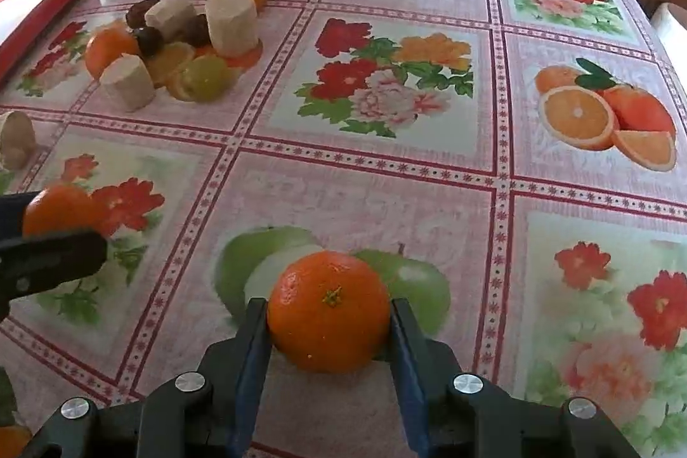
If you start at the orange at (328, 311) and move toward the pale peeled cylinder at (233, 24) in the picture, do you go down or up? up
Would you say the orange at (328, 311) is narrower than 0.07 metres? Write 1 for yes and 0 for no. 1
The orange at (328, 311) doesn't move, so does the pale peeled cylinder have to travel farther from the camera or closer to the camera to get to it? closer
